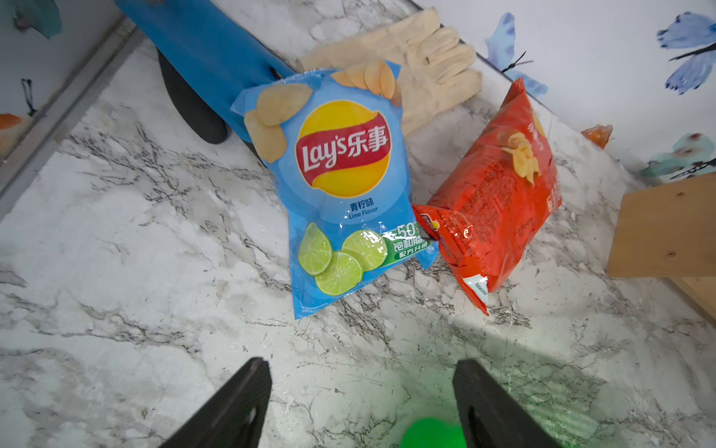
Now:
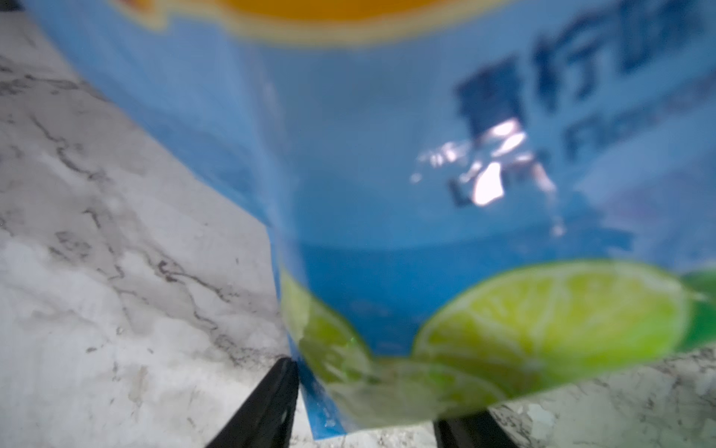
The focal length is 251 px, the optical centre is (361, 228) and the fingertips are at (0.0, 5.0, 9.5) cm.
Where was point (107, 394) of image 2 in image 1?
[207, 291]
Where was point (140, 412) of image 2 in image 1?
[219, 302]
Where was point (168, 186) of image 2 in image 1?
[255, 211]
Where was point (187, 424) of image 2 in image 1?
[239, 310]
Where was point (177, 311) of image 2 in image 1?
[247, 259]
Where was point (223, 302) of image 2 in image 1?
[267, 259]
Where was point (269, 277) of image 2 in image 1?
[287, 251]
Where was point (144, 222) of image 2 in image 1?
[242, 222]
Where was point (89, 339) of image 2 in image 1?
[205, 266]
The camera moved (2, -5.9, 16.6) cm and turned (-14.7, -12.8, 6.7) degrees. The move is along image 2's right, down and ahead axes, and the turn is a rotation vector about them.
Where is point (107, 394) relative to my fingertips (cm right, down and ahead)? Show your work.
In image 1: (207, 291)
Lens distortion: small
Corrected for the turn = (207, 291) rotated by (14.7, 12.8, -6.7) degrees = (283, 235)
Disparity in x = 283 - 107 = 176 px
Pixels from centre = 283 - 361 = -78 px
Depth = (focal length × move right - pixels from centre × move ahead) / disparity = (251 × 2 - (-78) × 16.6) / 176 = (502 - (-1294.8)) / 176 = 1796.8 / 176 = 10.2 cm
Right of the camera ≈ -10.4 cm
Down from the camera ≈ 6.3 cm
Offset = (right, down, depth) - fingertips = (-10.4, 6.3, 10.2) - (0.0, 5.0, 9.5) = (-10.4, 1.3, 0.7) cm
Between the fingers? no
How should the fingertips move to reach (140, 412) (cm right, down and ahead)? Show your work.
In image 1: (219, 302)
Lens distortion: small
Corrected for the turn = (219, 302) rotated by (14.7, 12.8, -6.7) degrees = (295, 243)
Disparity in y = 243 - 412 = -169 px
Pixels from centre = 243 - 228 = 15 px
Depth = (focal length × move down - pixels from centre × move ahead) / disparity = (251 × (-5.9) - 15 × 16.6) / (-169) = (-1480.9 - 249) / (-169) = -1729.9 / (-169) = 10.2 cm
Right of the camera ≈ -9.0 cm
Down from the camera ≈ 7.0 cm
Offset = (right, down, depth) - fingertips = (-9.0, 7.0, 10.2) - (0.0, 5.0, 9.5) = (-9.0, 2.0, 0.7) cm
Between the fingers? no
